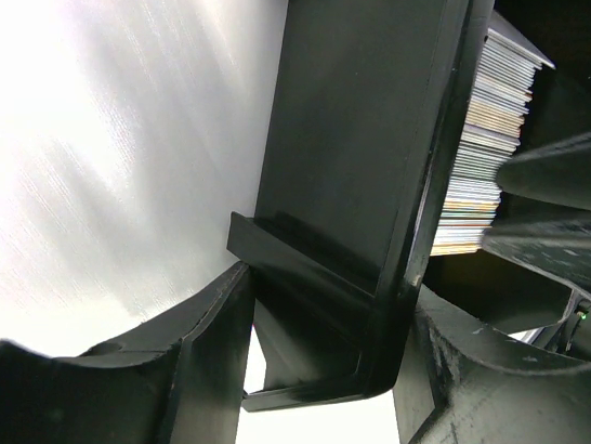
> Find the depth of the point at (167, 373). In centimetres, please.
6.7
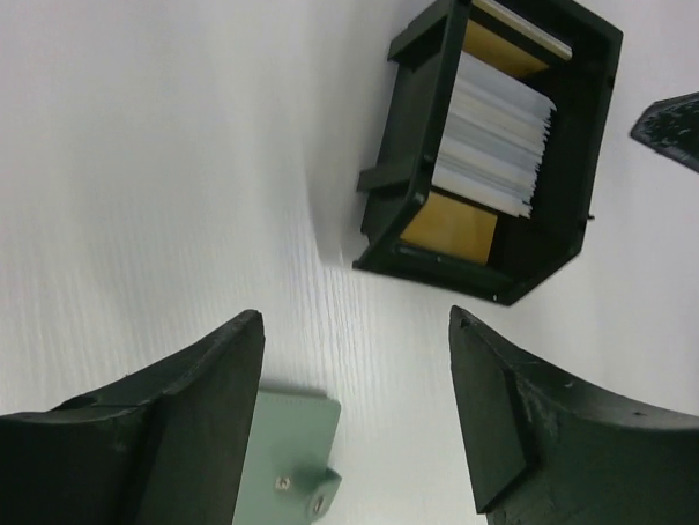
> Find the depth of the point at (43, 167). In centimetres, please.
22.7
